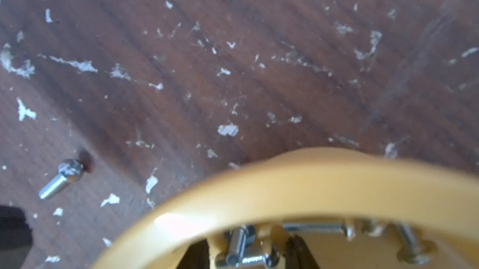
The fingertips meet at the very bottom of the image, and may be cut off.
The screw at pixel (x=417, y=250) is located 5.5 cm from the end effector's fingertips.
